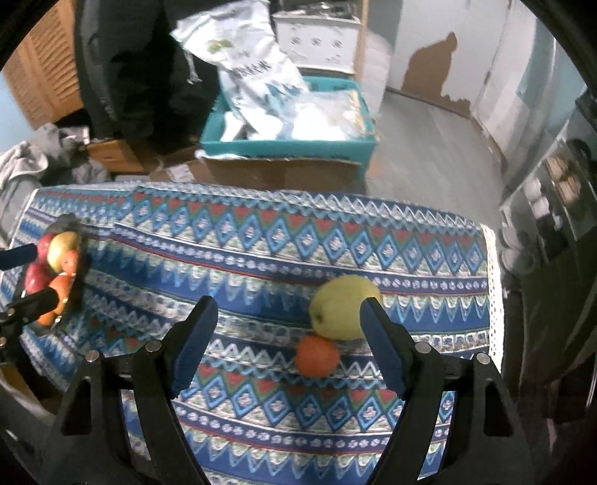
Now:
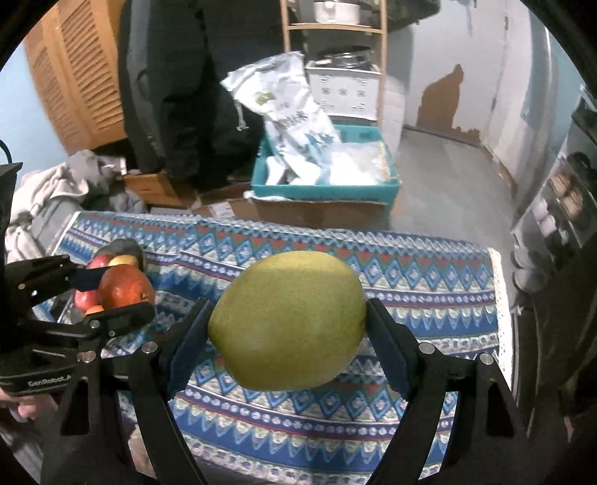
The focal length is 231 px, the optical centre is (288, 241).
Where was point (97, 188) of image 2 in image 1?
[58, 162]
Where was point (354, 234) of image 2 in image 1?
[312, 196]
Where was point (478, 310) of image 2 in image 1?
[466, 301]
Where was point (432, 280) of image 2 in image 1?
[411, 259]
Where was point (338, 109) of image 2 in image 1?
[309, 60]
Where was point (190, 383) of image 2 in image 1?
hidden
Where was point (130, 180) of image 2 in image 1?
[92, 149]
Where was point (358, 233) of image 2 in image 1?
[316, 196]
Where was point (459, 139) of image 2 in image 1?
[447, 108]
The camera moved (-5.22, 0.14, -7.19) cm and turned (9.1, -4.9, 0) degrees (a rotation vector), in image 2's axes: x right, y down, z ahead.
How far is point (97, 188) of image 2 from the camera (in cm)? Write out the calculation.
In image 1: (58, 162)
Lens distortion: too large to triangulate
Depth ≈ 69.8 cm
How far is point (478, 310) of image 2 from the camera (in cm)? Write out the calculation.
In image 1: (466, 301)
Lens distortion: too large to triangulate
Depth ≈ 26.9 cm
